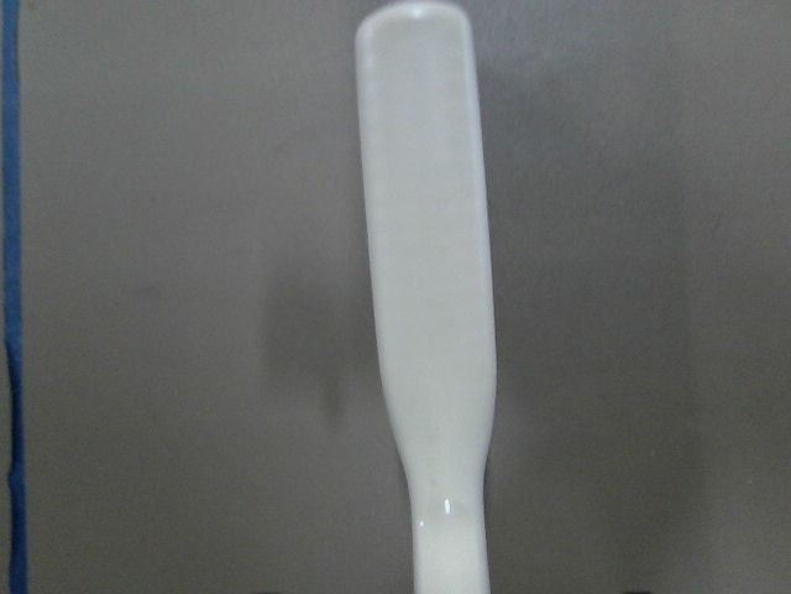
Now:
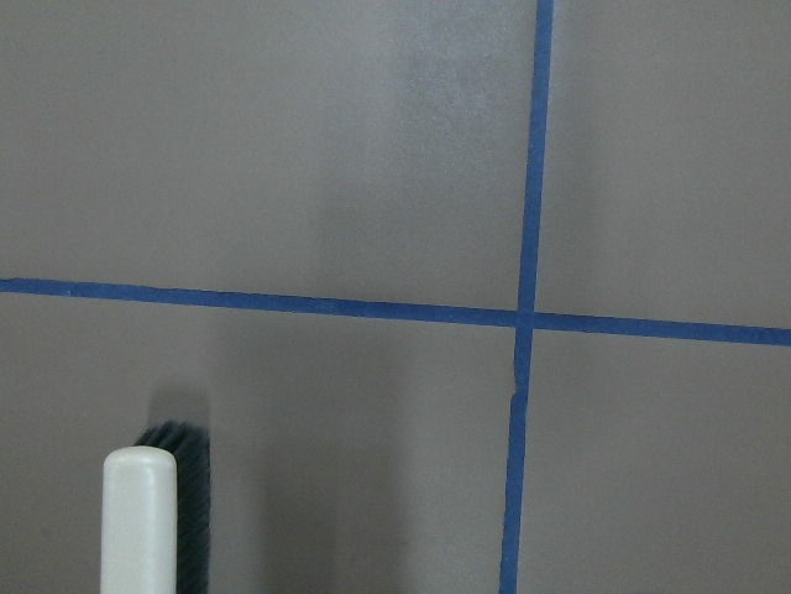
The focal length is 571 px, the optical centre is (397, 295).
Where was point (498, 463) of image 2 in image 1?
out of view
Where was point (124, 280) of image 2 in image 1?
out of view
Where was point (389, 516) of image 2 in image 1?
[771, 158]
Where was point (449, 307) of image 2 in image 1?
out of view
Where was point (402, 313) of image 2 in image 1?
out of view
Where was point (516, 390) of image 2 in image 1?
out of view
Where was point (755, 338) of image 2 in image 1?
out of view
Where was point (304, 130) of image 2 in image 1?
out of view
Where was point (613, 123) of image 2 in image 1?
out of view
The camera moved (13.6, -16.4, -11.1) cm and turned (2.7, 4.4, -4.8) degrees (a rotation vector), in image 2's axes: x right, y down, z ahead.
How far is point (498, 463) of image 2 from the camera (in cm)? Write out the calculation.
Same point in image 1: out of view, so can't triangulate
Estimated depth ≈ 34.1 cm
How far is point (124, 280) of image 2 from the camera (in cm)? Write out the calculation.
Same point in image 1: out of view, so can't triangulate
Estimated depth ≈ 36.2 cm
